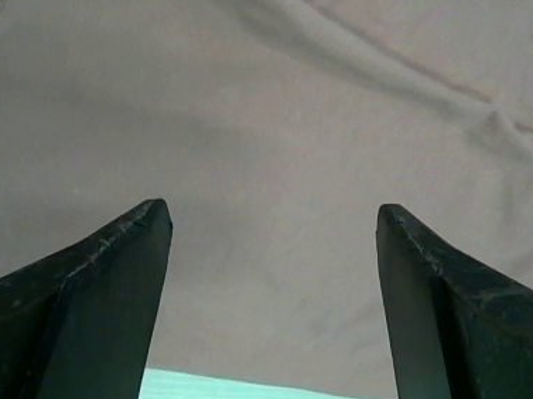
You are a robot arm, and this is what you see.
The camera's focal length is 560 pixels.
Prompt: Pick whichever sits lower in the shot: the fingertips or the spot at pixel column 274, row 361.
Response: the spot at pixel column 274, row 361

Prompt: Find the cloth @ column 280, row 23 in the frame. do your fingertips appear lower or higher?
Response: lower

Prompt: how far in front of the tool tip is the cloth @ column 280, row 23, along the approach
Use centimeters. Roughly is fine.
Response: 8

